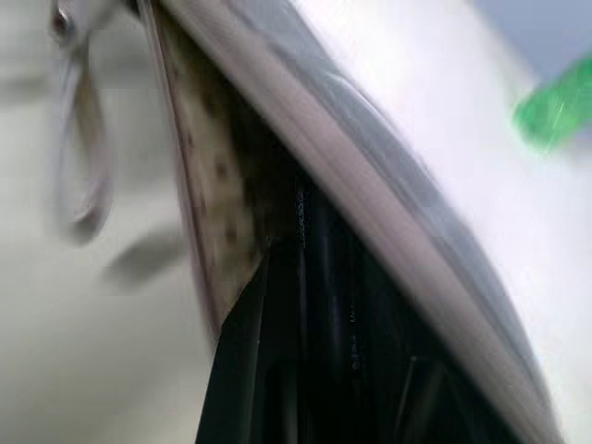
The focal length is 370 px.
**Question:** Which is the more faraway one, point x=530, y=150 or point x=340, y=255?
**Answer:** point x=530, y=150

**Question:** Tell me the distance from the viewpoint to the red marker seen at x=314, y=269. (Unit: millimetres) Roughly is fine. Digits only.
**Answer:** 78

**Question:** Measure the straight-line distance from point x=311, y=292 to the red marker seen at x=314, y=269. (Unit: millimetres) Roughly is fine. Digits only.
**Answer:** 5

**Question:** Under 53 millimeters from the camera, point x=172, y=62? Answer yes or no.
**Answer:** no

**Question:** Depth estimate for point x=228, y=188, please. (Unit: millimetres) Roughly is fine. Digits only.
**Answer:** 92

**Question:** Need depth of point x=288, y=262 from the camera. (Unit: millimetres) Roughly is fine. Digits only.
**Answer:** 77

